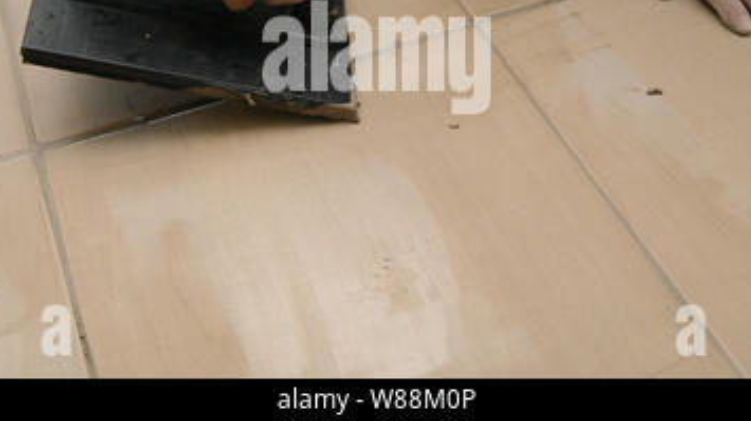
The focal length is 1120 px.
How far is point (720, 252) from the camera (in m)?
0.733
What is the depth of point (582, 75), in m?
0.833
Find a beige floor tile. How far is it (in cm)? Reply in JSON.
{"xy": [358, 250], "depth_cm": 73.2}
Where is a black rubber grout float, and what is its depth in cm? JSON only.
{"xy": [174, 24], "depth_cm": 78.4}
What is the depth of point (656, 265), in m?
0.727
